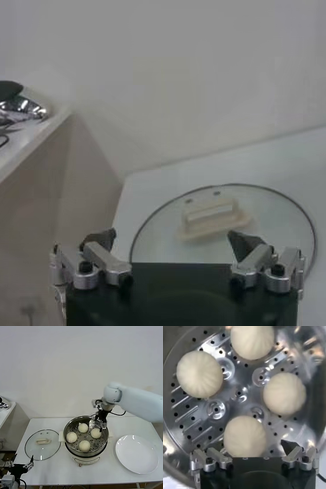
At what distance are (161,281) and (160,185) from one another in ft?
1.635

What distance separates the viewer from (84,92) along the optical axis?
66.8 centimetres

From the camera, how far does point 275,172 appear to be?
22.32 inches

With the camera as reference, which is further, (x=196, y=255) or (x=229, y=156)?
(x=229, y=156)

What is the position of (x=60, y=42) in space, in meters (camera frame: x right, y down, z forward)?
(-0.220, -0.257, 0.622)

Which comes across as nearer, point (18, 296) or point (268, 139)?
point (268, 139)

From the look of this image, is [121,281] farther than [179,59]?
No

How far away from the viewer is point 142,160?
73.5 centimetres

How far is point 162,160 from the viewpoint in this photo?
73.1 cm

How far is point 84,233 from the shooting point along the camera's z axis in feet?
2.783

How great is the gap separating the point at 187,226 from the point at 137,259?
0.098m

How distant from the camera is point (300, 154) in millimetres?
592

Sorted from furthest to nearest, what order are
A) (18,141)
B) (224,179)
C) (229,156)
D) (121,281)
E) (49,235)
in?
(49,235), (229,156), (224,179), (18,141), (121,281)

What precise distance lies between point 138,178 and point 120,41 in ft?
1.019

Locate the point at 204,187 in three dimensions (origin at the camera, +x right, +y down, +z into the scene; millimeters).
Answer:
(83, 49, 588)

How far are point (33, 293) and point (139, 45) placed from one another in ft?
2.845

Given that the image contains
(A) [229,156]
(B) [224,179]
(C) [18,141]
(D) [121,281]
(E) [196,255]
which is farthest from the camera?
(A) [229,156]

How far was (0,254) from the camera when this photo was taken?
901 mm

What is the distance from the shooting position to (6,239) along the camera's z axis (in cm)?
87.3

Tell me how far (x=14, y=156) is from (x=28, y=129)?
0.145m

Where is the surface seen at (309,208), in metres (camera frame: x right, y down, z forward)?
(0.230, 0.072, 0.456)

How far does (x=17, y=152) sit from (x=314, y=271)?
0.457 m

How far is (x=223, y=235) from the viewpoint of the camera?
45.7 cm
